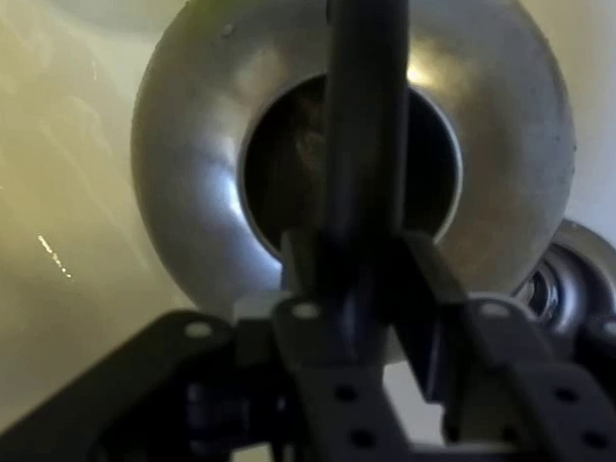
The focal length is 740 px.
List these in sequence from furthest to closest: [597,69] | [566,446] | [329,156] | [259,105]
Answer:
[597,69], [259,105], [329,156], [566,446]

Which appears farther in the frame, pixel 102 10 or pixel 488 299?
pixel 102 10

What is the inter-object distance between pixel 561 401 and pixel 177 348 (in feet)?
0.177

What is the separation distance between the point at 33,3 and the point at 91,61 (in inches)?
1.68

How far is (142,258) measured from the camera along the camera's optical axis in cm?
39.9

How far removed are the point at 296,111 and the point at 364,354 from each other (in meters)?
0.084

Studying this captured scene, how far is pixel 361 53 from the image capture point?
158mm

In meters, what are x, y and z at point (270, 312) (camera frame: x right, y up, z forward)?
(-0.007, -0.015, 0.134)

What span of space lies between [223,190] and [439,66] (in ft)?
0.235

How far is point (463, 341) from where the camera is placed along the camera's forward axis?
5.03 inches

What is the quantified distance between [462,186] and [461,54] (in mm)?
38

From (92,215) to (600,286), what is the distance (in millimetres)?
260

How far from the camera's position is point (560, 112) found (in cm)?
23.6

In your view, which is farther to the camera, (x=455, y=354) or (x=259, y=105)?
(x=259, y=105)

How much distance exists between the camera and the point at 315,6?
20.7cm

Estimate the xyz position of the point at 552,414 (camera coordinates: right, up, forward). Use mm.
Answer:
(30, -23, 98)

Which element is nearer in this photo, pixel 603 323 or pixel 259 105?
pixel 603 323

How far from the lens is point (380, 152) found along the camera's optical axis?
6.16 inches

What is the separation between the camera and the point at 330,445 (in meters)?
0.088

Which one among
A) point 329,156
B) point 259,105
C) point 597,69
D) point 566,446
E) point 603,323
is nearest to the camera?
point 566,446

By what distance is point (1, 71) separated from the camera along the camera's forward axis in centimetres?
37.9

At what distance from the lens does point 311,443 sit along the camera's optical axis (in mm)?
89

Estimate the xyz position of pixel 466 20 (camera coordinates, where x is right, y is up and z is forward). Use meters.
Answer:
(0.045, 0.061, 0.222)
